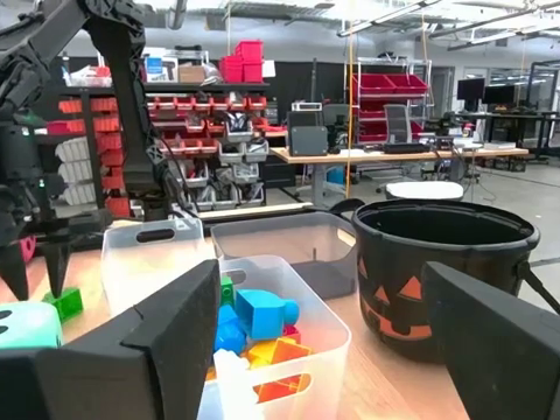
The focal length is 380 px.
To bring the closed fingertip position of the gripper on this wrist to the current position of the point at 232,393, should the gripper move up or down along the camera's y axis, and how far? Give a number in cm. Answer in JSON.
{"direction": "down", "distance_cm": 10.3}

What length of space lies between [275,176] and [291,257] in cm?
300.7

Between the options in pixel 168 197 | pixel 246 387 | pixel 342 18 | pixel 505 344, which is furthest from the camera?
pixel 342 18

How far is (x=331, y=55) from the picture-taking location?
4.831 metres

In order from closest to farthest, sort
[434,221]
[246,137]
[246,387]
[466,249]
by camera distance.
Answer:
[246,387]
[466,249]
[434,221]
[246,137]

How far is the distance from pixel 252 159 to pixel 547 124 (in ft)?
15.081

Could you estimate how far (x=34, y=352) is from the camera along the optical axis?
4.0 centimetres

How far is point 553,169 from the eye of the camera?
519.5cm

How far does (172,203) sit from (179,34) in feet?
14.744

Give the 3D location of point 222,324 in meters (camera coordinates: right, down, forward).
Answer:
(-0.050, 0.100, 0.329)

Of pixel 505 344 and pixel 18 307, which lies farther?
pixel 18 307

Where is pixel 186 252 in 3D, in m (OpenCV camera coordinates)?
(-0.153, 0.070, 0.623)

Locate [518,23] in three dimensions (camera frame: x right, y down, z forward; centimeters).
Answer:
(303.7, -236.8, 471.9)

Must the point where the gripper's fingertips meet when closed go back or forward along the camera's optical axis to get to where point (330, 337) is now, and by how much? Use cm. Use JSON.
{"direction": "forward", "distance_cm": 20.8}

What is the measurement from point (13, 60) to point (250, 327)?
361 millimetres

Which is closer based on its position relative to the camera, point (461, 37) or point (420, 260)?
point (420, 260)

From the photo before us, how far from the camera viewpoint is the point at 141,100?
0.640 m

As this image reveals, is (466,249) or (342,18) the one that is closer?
(466,249)

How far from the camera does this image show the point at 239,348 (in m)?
0.325

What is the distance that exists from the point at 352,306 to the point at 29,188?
39.5 centimetres

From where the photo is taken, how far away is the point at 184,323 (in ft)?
0.254

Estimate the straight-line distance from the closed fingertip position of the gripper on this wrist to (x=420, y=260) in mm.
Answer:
237

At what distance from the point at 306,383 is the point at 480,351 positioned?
220mm

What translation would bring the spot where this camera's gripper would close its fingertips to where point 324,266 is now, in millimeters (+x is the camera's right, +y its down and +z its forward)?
(44, 52, 370)

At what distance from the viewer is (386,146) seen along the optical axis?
8.707ft

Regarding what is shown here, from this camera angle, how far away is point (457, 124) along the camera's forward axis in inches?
121.51

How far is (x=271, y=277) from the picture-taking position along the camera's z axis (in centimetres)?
43.1
